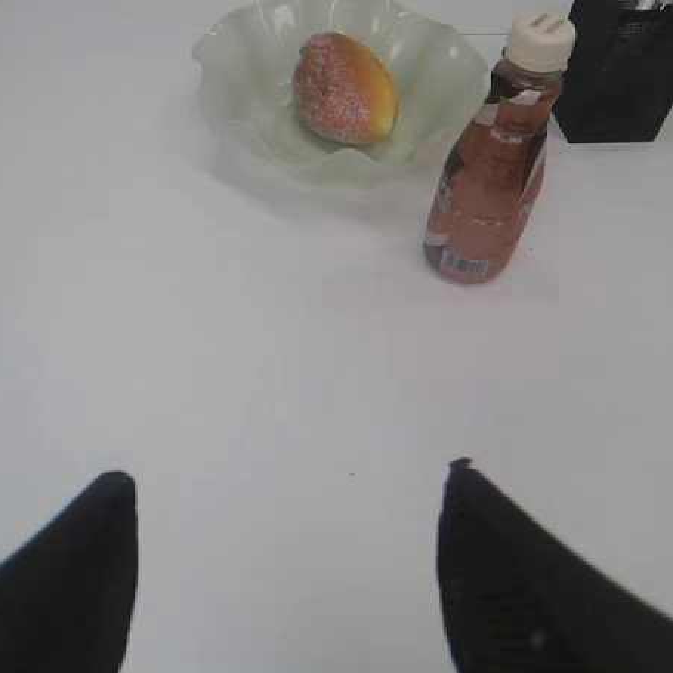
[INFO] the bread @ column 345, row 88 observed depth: 503 mm.
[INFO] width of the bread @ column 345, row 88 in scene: 79 mm.
